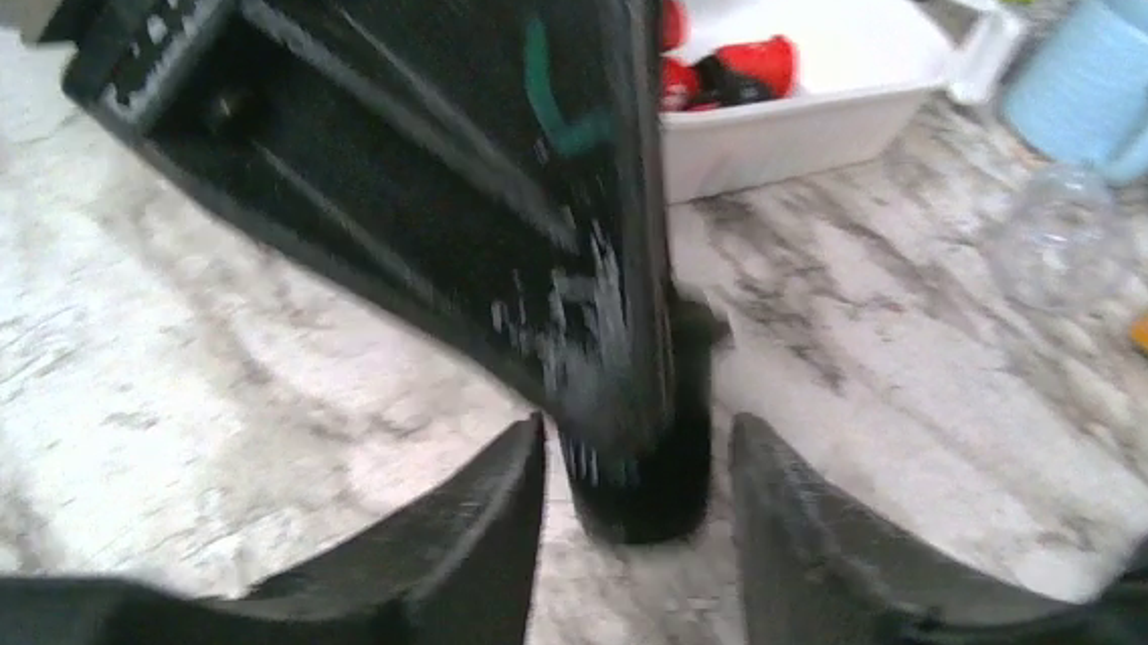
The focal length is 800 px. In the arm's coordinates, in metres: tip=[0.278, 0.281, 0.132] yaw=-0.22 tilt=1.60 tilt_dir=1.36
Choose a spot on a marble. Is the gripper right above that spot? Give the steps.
Marble: at (213, 413)
Spot straight below the gripper: (620, 442)
Offset right in the image ~ -0.108 m
Offset up in the image ~ 0.067 m
Image right, in the arm's axes = (cos(yaw), sin(yaw)) = (cos(-0.22), sin(-0.22)) = (0.976, -0.218)
Image up, in the arm's axes = (-sin(yaw), cos(yaw)) = (0.218, 0.976)
Move = offset right * image right + offset up * image up = -0.108 * (0.976, -0.218) + 0.067 * (0.218, 0.976) = (-0.091, 0.089) m
Target = tip + move = (0.278, 0.281) + (-0.091, 0.089) = (0.187, 0.370) m
Distance to move = sqrt((-0.091)**2 + 0.089**2) = 0.127 m
Lined up (within 0.02 m)? 0.127 >= 0.02, so no
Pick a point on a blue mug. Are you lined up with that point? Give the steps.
Blue mug: at (1102, 100)
Spot straight below the gripper: (620, 442)
Offset right in the image ~ 0.295 m
Offset up in the image ~ 0.330 m
Image right, in the arm's axes = (cos(yaw), sin(yaw)) = (cos(-0.22), sin(-0.22)) = (0.976, -0.218)
Image up, in the arm's axes = (-sin(yaw), cos(yaw)) = (0.218, 0.976)
Move = offset right * image right + offset up * image up = 0.295 * (0.976, -0.218) + 0.330 * (0.218, 0.976) = (0.360, 0.258) m
Target = tip + move = (0.278, 0.281) + (0.360, 0.258) = (0.638, 0.539) m
Distance to move = sqrt(0.360**2 + 0.258**2) = 0.443 m
Lined up (within 0.02 m)? 0.443 >= 0.02, so no
